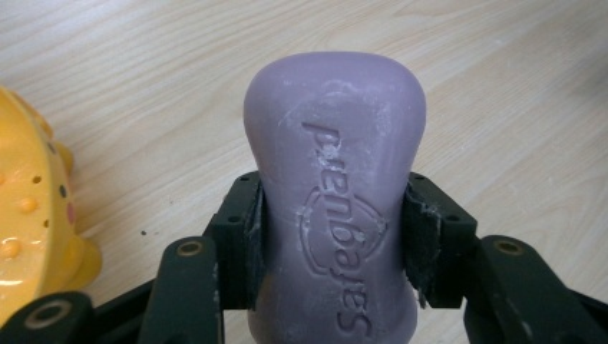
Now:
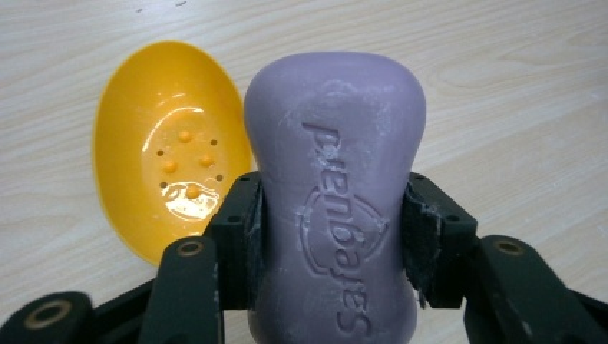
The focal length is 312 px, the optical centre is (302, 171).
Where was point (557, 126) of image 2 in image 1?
[462, 82]
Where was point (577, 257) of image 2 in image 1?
[490, 221]
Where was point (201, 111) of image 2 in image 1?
[10, 144]
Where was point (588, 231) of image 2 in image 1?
[500, 190]
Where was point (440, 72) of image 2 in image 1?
[329, 41]
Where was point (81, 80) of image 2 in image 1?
out of view
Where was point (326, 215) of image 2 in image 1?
moved
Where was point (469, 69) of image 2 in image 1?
[362, 32]
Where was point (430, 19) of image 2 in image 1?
out of view
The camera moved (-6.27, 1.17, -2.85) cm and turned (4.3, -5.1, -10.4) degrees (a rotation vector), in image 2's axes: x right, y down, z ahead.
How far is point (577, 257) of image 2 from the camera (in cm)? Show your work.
In image 1: (490, 221)
Lens distortion: small
Corrected for the turn = (490, 221) rotated by (-4.3, 5.1, 10.4) degrees = (519, 288)
Disparity in x = 519 - 577 = -58 px
Pixels from centre = 519 - 302 = 217 px
Depth = (focal length * move right - pixels from centre * move ahead) / disparity = (312 * (-6.27) - 217 * (-2.85)) / (-58) = (-1956.24 - (-618.45)) / (-58) = -1337.79 / (-58) = 23.1 cm
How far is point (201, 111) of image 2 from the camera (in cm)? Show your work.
In image 1: (10, 144)
Lens distortion: small
Corrected for the turn = (10, 144) rotated by (-4.3, 5.1, 10.4) degrees = (67, 123)
Disparity in x = 67 - 201 = -134 px
Pixels from centre = 67 - 302 = -235 px
Depth = (focal length * move right - pixels from centre * move ahead) / disparity = (312 * (-6.27) - (-235) * (-2.85)) / (-134) = (-1956.24 - 669.75) / (-134) = -2625.99 / (-134) = 19.6 cm
